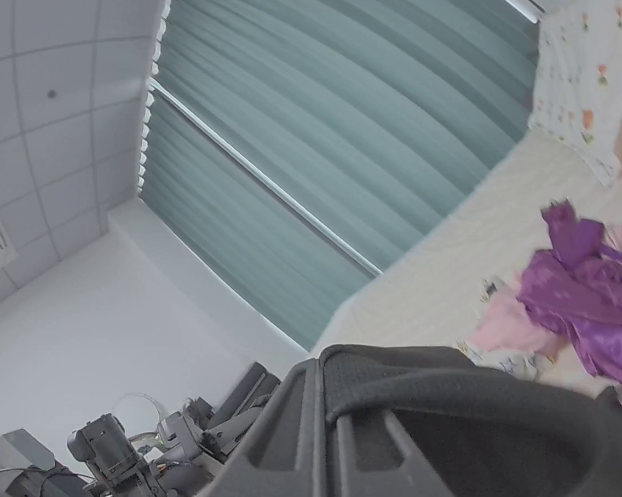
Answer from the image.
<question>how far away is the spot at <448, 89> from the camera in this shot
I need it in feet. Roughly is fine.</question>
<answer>4</answer>
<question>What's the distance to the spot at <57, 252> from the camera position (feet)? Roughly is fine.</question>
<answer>8</answer>
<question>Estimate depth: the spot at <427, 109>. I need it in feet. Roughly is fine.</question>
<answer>4</answer>
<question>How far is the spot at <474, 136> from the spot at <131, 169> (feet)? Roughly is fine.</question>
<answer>11</answer>
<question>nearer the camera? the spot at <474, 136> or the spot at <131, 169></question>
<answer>spot at <474, 136></answer>
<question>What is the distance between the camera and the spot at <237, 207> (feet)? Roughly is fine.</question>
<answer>8</answer>
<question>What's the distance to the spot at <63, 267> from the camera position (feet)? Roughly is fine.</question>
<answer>9</answer>
